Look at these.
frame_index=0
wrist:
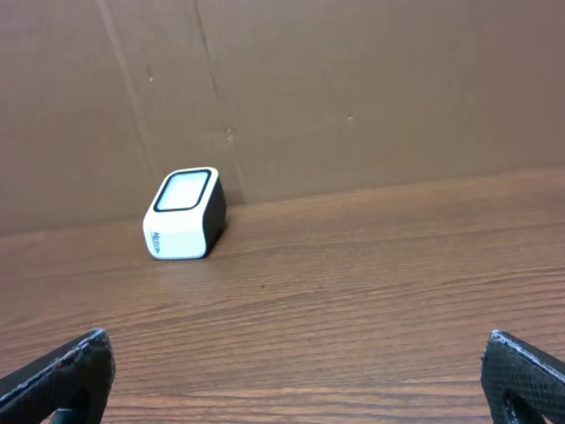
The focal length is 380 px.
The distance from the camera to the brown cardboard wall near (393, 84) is 54.6 centimetres.
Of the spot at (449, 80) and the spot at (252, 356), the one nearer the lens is the spot at (252, 356).
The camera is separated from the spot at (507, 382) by 8.2 centimetres.
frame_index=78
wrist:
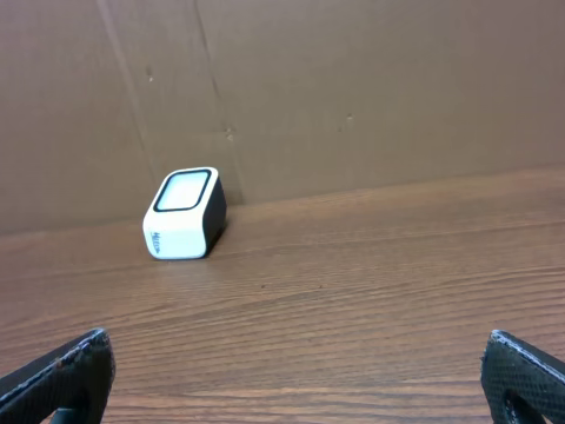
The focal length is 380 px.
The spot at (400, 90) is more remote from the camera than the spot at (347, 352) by 22.2 centimetres.
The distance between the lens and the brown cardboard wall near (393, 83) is 54.5 centimetres.
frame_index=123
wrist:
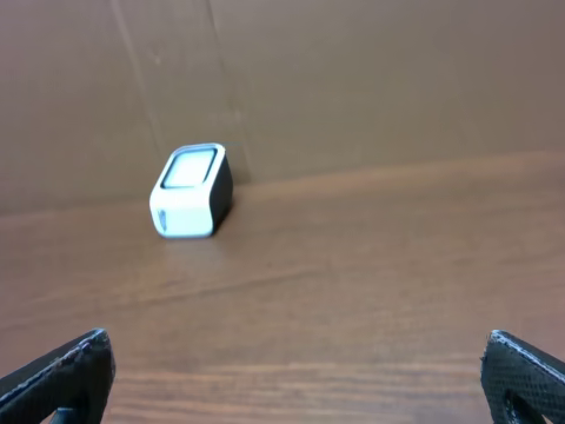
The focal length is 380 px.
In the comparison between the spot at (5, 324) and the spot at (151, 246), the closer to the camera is the spot at (5, 324).
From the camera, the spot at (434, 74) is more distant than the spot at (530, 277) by 19.8 centimetres.
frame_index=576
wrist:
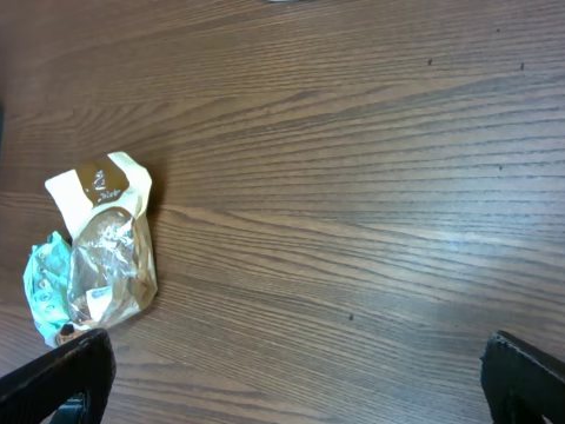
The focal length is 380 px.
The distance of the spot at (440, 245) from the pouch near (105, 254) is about 31.9 centimetres.
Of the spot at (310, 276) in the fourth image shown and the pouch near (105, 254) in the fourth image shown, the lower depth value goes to the spot at (310, 276) in the fourth image shown.
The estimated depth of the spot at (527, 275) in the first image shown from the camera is 36.5 centimetres.
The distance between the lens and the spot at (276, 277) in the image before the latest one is 41.0 centimetres.
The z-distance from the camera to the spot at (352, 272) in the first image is 42.7 centimetres.
